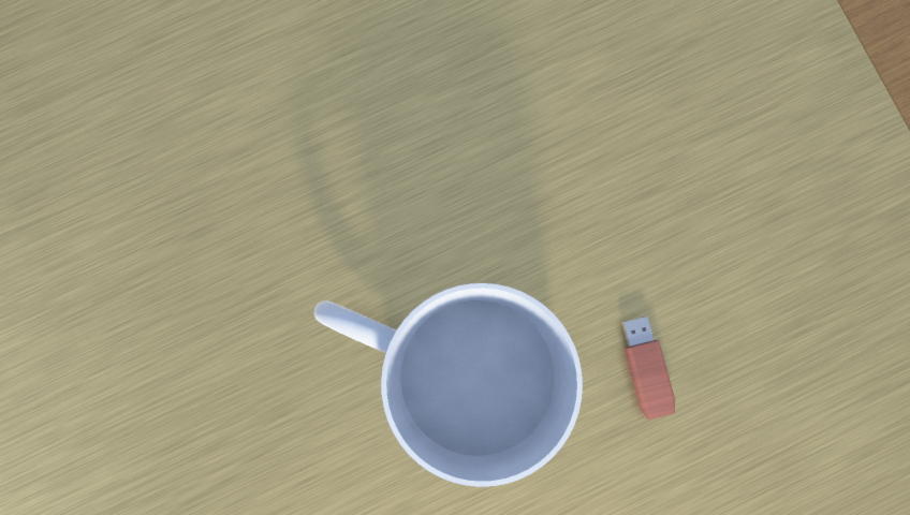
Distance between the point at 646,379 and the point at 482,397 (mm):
78 mm
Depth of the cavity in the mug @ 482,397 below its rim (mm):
65 mm
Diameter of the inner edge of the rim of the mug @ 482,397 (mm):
75 mm
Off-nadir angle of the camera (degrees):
7 degrees
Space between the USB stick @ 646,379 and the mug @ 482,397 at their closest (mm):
33 mm
